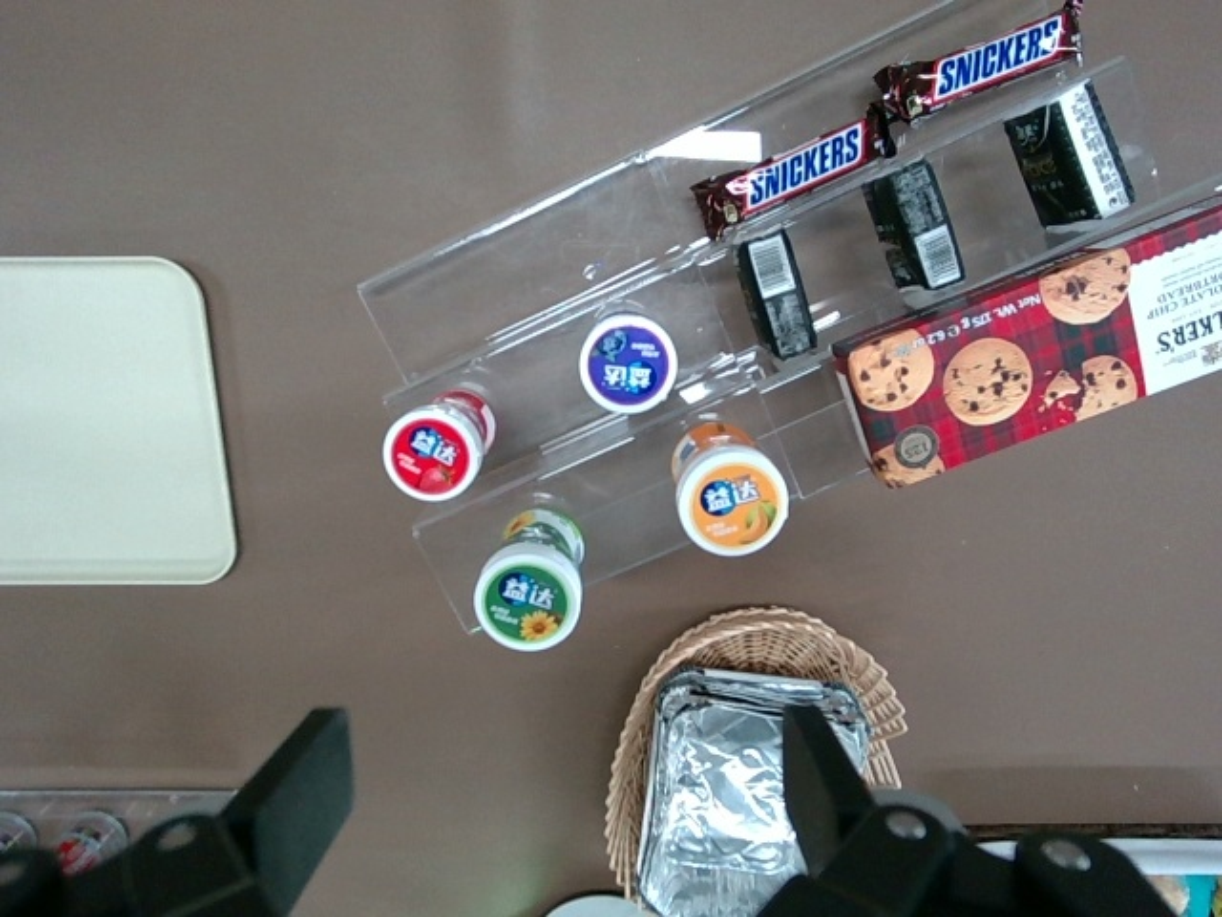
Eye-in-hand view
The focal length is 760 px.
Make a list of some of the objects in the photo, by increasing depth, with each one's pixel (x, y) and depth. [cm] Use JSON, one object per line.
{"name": "chocolate candy bar", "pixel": [907, 209], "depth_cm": 42.9}
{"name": "chocolate candy bar", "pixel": [778, 306], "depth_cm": 44.4}
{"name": "chocolate candy bar", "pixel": [728, 199], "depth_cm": 46.8}
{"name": "silver foil package", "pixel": [718, 839], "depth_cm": 55.2}
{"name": "clear acrylic display stand", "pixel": [503, 310], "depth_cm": 55.5}
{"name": "wicker basket", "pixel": [758, 640], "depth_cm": 59.8}

